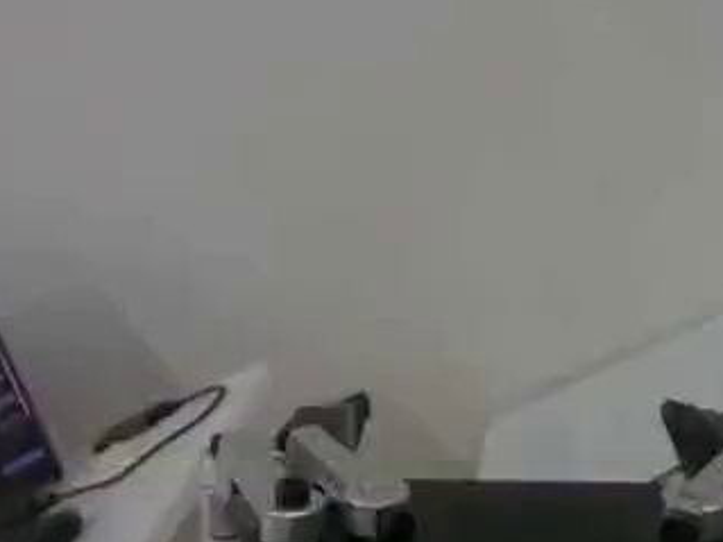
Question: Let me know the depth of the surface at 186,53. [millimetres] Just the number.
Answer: 745

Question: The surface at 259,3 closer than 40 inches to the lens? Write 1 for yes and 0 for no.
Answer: 1

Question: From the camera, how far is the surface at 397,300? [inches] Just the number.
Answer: 31.6

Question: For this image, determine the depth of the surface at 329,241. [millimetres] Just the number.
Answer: 793

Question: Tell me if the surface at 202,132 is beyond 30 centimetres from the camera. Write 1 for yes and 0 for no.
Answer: 1

